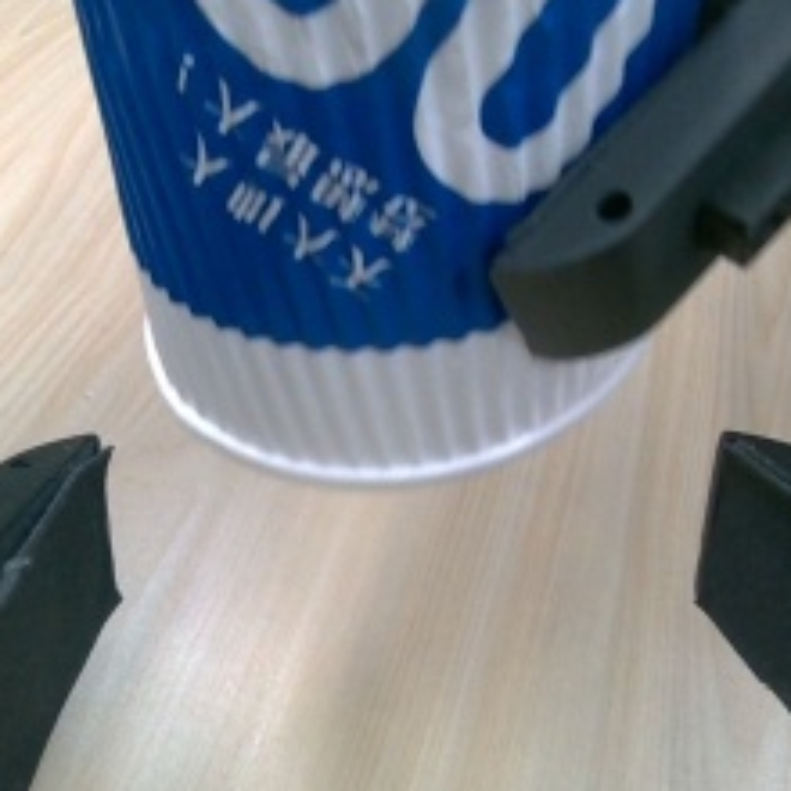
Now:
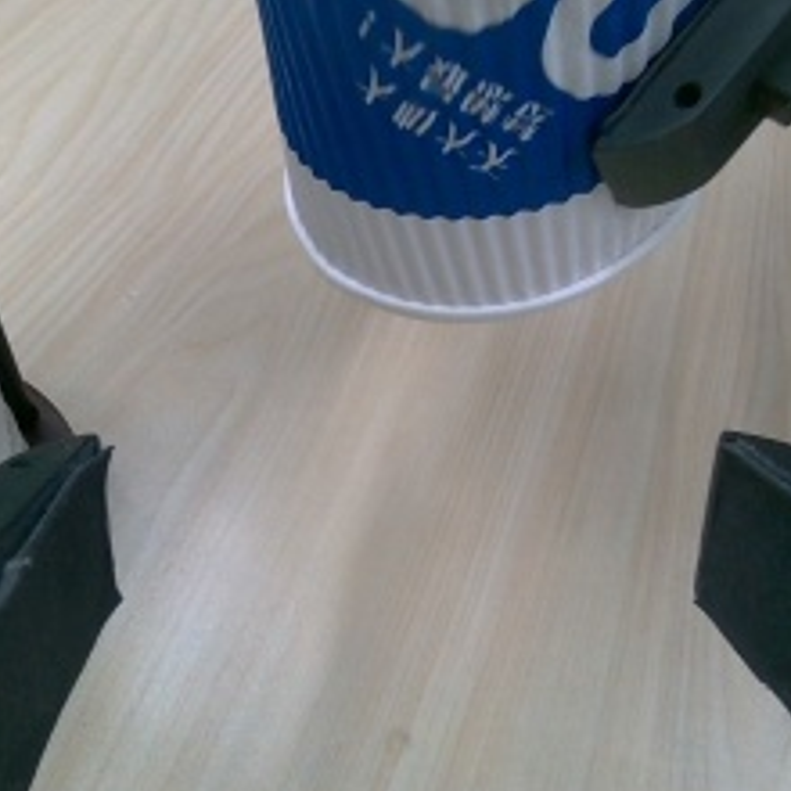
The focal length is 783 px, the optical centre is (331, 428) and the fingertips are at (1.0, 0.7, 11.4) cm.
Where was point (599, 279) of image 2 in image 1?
[520, 447]
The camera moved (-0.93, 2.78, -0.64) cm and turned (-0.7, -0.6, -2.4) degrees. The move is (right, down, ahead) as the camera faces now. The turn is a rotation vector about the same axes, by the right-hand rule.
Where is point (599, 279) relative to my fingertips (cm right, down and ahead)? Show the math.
In image 1: (520, 447)
Lens distortion: small
Corrected for the turn = (520, 447) rotated by (0.7, 0.6, 2.4) degrees = (528, 446)
Shift in y = 446 - 279 = 167 px
Pixels from centre = 446 - 428 = 18 px
Depth = (focal length * move down - pixels from centre * move ahead) / shift = (783 * 2.78 - 18 * (-0.64)) / 167 = (2176.74 - (-11.52)) / 167 = 2188.26 / 167 = 13.1 cm
Right of the camera = (x - centre x) * depth / focal length = (599 - 331) * 13.1 / 783 = 4.5 cm
Down from the camera = (y - centre y) * depth / focal length = (279 - 428) * 13.1 / 783 = -2.5 cm
Offset = (right, down, depth) - fingertips = (4.5, -2.5, 13.1) - (1.0, 0.7, 11.4) = (3.5, -3.2, 1.7) cm
Between the fingers? no
